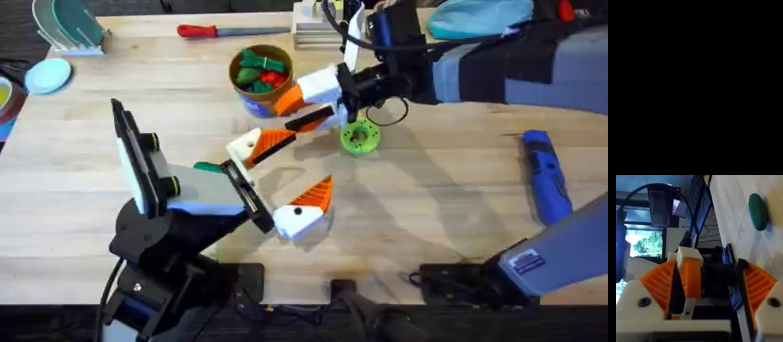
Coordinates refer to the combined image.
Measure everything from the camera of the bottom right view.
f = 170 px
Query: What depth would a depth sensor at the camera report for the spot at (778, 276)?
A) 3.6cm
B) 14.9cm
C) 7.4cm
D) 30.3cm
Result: D)
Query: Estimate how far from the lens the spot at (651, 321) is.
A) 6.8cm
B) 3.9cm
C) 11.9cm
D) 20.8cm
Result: C)
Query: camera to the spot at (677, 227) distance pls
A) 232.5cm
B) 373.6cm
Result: A)
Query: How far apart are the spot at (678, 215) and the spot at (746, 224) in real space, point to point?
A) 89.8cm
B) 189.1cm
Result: B)
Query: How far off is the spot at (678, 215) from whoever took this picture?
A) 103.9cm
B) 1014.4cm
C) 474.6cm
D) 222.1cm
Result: D)
